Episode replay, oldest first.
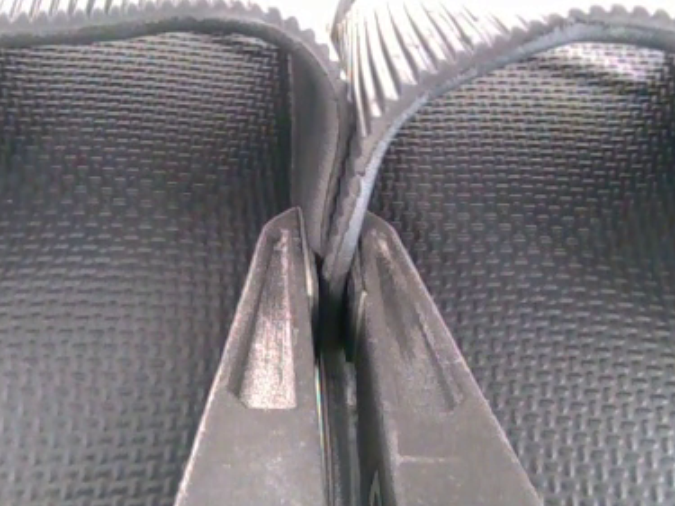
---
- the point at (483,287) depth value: 16 cm.
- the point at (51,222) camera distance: 15 cm.
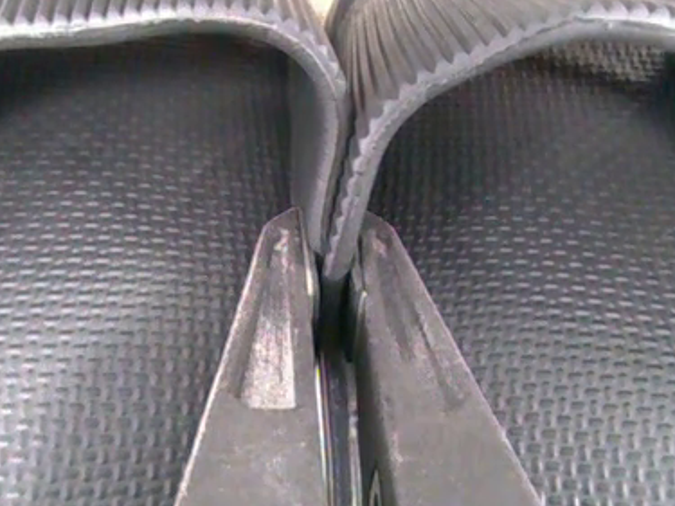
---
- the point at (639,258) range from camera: 17 cm.
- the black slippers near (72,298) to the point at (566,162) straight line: 14 cm.
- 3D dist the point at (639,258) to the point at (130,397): 14 cm.
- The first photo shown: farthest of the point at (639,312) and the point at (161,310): The point at (639,312).
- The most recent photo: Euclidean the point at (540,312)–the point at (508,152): 5 cm.
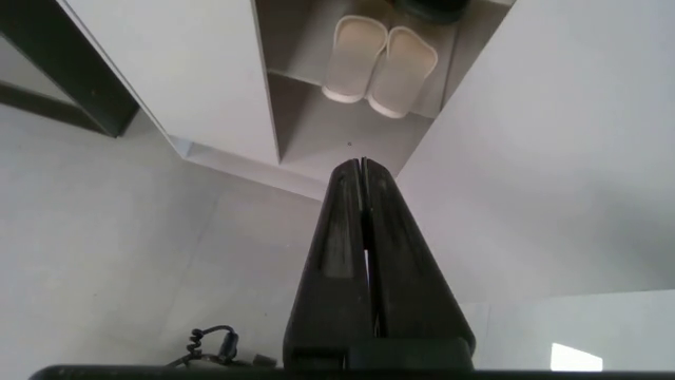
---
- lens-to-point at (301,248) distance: 91 cm.
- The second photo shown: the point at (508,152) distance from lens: 18 cm.
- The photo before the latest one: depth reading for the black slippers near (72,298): 14 cm.
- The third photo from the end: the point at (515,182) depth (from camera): 17 cm.
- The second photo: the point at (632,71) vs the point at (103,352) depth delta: 6 cm.
